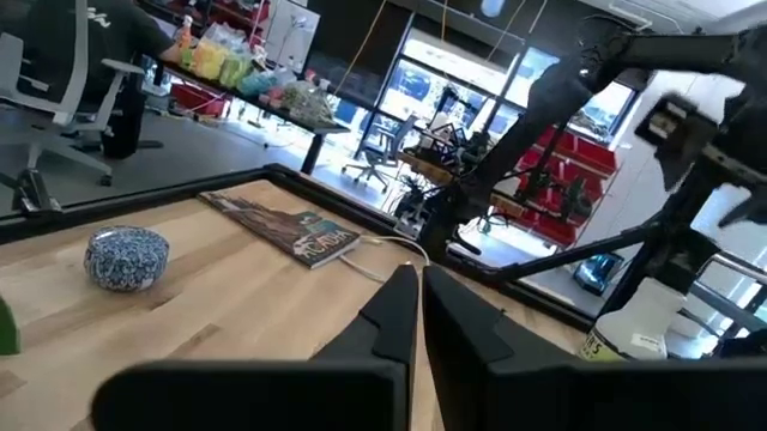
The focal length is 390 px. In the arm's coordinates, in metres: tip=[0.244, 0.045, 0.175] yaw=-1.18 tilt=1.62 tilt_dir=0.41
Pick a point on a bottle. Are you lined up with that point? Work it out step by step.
Bottle: at (627, 335)
Where the gripper would land if lowered straight down: below the image
Gap right in the image ≈ 0.285 m
Gap up in the image ≈ 0.241 m
Image right, in the arm's axes = (cos(yaw), sin(yaw)) = (cos(-1.18), sin(-1.18)) = (0.381, -0.925)
Image up, in the arm's axes = (-sin(yaw), cos(yaw)) = (0.925, 0.381)
Move = gap right × image right + gap up × image up = 0.285 × (0.381, -0.925) + 0.241 × (0.925, 0.381) = (0.332, -0.172) m
Goal = tip + move = (0.244, 0.045) + (0.332, -0.172) = (0.576, -0.127) m
Length of the move = √(0.332² + (-0.172)²) = 0.374 m
Lined up (within 0.02 m)? 0.374 ≥ 0.02, so no
